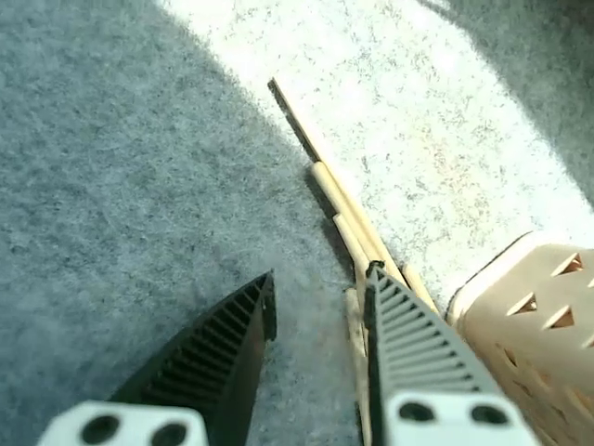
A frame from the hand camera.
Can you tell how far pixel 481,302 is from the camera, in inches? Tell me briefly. From the viewpoint of this photo, pixel 481,302 is 7.4 inches away.
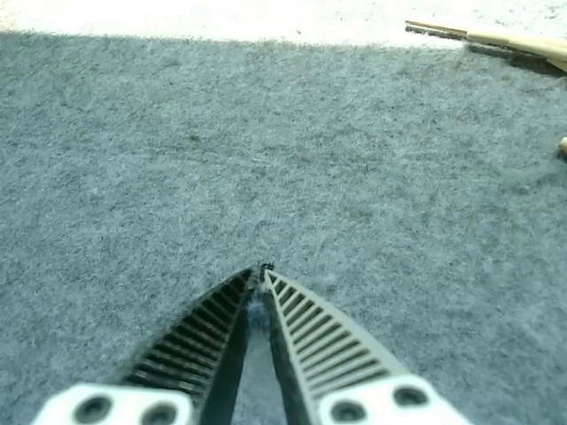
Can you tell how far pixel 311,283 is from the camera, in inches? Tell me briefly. From the viewpoint of this photo, pixel 311,283 is 6.9 inches away.
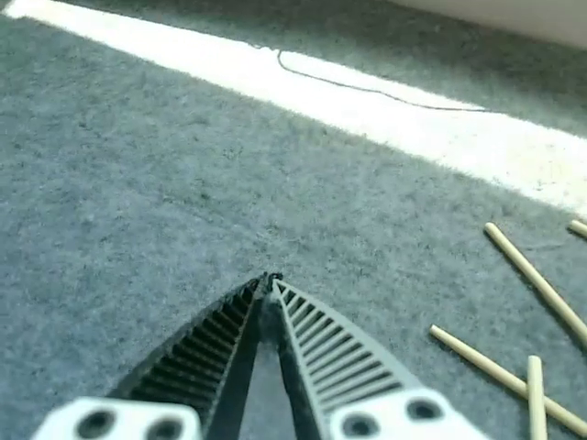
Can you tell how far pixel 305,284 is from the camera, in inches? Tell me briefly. From the viewpoint of this photo, pixel 305,284 is 8.2 inches away.
